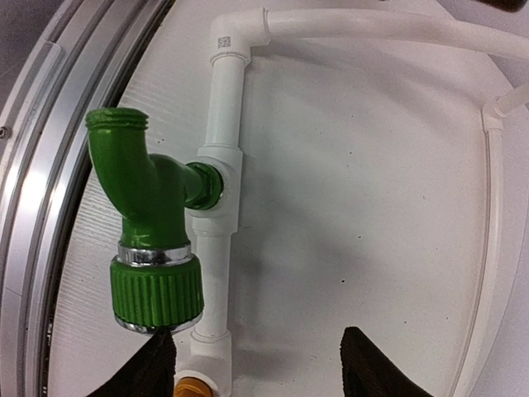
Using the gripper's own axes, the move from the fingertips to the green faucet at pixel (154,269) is 3.8 centimeters left, 2.6 centimeters up and 1.0 centimeters forward.
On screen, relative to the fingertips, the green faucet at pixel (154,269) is higher.
